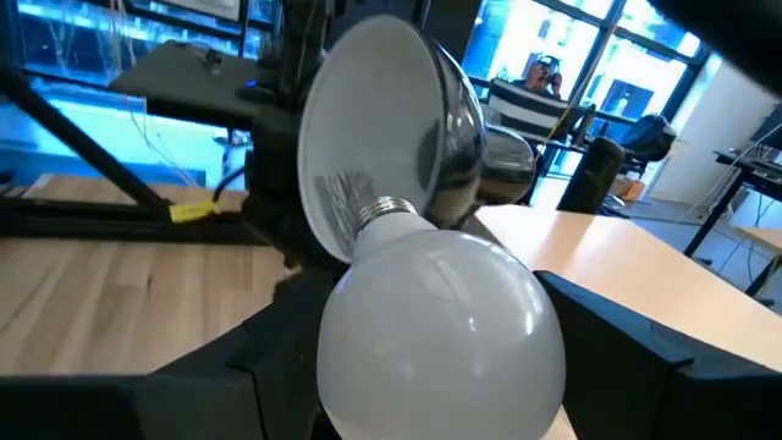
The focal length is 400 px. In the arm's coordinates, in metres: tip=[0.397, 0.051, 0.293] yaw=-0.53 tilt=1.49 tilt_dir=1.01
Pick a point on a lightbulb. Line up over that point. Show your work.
Lightbulb: at (434, 323)
Spot straight below the gripper: below the image
Offset right in the image ~ -0.009 m
Offset up in the image ~ -0.033 m, ignoring height (the point only appears above the landing spot because of the viewpoint)
Image right, in the arm's axes = (cos(yaw), sin(yaw)) = (cos(-0.53), sin(-0.53)) = (0.863, -0.506)
Image up, in the arm's axes = (-sin(yaw), cos(yaw)) = (0.506, 0.863)
Move = offset right * image right + offset up * image up = -0.009 * (0.863, -0.506) + (-0.033) * (0.506, 0.863) = (-0.024, -0.024) m
Target = tip + move = (0.397, 0.051) + (-0.024, -0.024) = (0.373, 0.027) m
Distance to move = sqrt((-0.024)**2 + (-0.024)**2) = 0.034 m
Lined up to begin with (within 0.02 m)? 0.034 >= 0.02, so no
